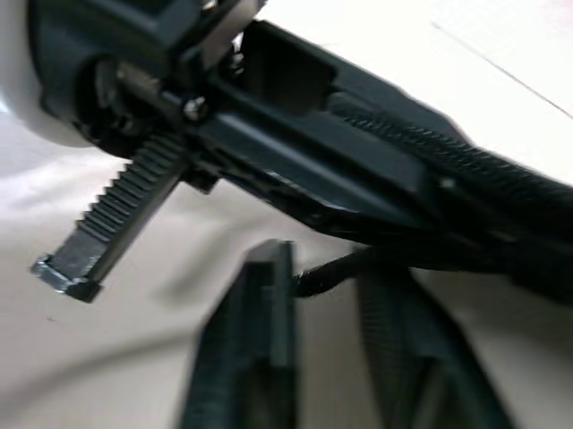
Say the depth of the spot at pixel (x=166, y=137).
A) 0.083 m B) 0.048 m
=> A
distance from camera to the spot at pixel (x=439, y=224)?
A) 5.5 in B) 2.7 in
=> B
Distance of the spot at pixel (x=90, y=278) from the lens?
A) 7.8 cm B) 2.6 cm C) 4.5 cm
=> A
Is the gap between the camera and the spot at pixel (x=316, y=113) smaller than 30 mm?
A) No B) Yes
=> A
